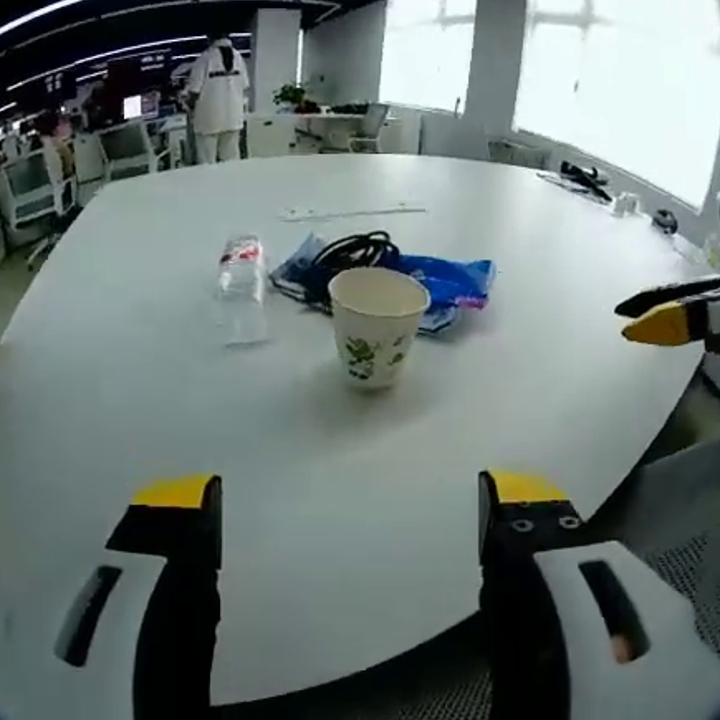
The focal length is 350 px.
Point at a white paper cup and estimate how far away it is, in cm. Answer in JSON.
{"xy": [378, 302], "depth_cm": 28.9}
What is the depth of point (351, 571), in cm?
16.7
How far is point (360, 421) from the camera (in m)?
0.26
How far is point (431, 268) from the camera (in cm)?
39.5
